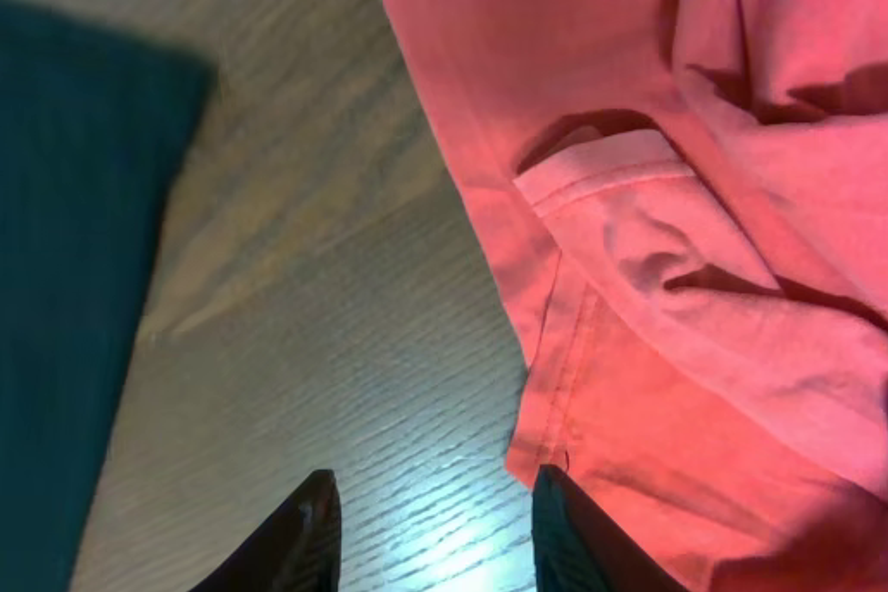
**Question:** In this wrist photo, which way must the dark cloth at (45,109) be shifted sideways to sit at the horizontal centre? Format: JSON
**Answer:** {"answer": "right"}

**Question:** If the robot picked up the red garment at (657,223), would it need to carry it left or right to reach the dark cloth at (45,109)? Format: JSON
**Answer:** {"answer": "left"}

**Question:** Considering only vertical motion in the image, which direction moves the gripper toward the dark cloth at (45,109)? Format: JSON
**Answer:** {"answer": "up"}

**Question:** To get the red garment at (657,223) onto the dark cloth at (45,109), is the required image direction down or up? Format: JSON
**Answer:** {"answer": "up"}

